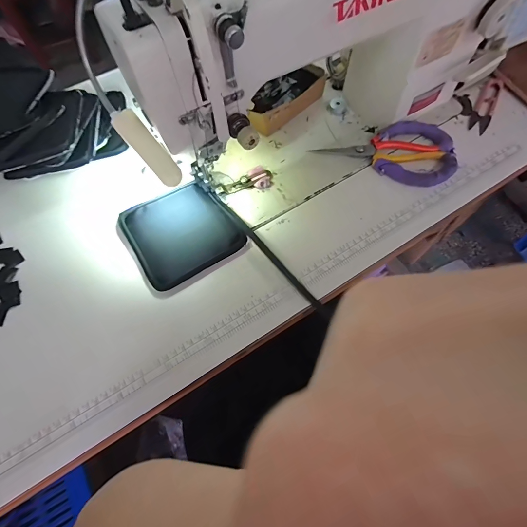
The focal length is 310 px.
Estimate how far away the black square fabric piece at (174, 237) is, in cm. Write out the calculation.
Opposite edges: (137, 260), (224, 211)
Actual span ≈ 12.7 cm
Span in pixels = √((224 − 137)² + (260 − 211)²) = 100 px
Depth = focal length × actual span / span in pixels = 310 × 12.7 / 100 = 39.4 cm
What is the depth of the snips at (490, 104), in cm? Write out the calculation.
Opposite edges: (500, 79), (479, 134)
Actual span ≈ 8.9 cm
Span in pixels = √((500 − 479)² + (134 − 79)²) = 59 px
Depth = focal length × actual span / span in pixels = 310 × 8.9 / 59 = 46.8 cm
